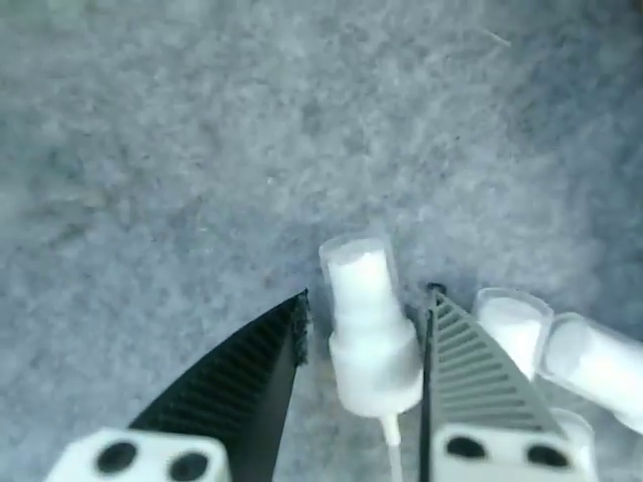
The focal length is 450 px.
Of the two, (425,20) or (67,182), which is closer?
(425,20)

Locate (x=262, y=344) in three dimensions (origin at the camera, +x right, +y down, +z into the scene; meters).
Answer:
(-0.014, 0.025, 0.107)

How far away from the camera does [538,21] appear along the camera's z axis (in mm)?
92

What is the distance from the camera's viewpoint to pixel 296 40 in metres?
0.097

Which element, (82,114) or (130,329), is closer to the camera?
(82,114)

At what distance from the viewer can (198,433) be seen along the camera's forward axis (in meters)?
0.084

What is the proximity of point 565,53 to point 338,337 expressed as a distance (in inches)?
3.20

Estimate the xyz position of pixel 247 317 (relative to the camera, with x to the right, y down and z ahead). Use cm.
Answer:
(-2.0, 2.1, 12.3)

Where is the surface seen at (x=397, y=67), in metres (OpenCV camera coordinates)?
(0.016, -0.037, 0.097)

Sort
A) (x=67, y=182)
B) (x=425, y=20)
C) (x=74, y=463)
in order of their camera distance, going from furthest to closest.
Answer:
1. (x=67, y=182)
2. (x=425, y=20)
3. (x=74, y=463)

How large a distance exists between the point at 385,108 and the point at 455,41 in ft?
0.063

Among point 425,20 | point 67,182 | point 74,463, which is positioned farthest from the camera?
point 67,182

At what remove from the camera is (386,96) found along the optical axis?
0.326 ft

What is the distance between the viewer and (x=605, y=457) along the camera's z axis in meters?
0.127

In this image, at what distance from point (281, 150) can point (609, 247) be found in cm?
8.0

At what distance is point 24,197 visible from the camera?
0.384 feet

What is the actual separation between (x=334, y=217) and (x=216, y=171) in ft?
0.100

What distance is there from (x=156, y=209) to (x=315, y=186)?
0.041 meters

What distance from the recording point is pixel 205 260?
4.65 inches

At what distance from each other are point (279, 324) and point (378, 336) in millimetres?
25

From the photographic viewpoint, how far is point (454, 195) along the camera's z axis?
0.346 feet

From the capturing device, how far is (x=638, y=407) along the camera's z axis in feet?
0.333

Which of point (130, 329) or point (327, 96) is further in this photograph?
point (130, 329)
